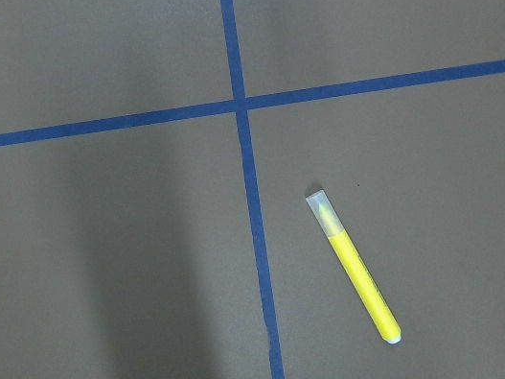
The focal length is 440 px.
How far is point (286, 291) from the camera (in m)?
0.368
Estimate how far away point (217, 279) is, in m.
0.370
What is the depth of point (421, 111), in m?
0.360
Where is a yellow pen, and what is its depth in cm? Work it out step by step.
Location: (378, 308)
Opposite edges: (314, 194), (396, 342)
Size in the image = √((396 - 314)² + (342 - 194)²) = 169 px
Physical size ≈ 13.6 cm
Distance from the camera = focal length · physical size / size in the image = 440 · 13.6 / 169 = 35.4 cm
